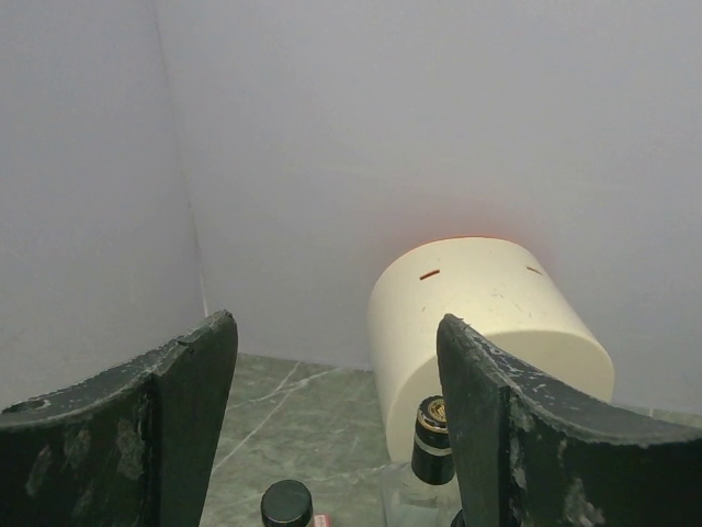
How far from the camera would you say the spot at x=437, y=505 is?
305 mm
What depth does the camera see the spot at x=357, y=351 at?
710 mm
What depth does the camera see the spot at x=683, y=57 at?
459 mm
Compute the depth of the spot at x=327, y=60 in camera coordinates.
528 mm
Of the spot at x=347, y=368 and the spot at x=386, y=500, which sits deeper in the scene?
The spot at x=347, y=368
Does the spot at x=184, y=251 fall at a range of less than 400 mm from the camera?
Nope
